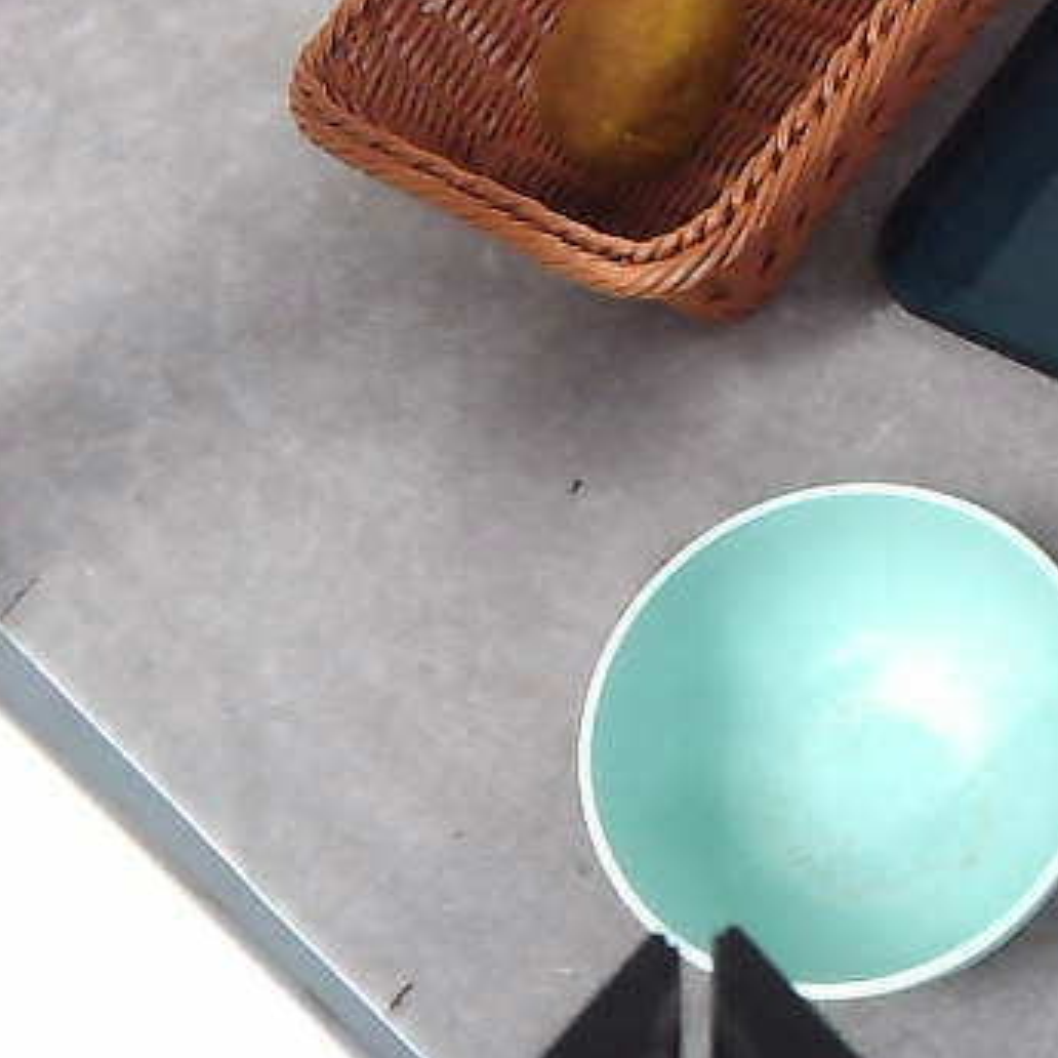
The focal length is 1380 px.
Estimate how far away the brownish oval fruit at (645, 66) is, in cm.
43.3
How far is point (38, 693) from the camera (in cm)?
47.0
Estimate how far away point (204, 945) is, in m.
0.40
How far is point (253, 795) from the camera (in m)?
0.42
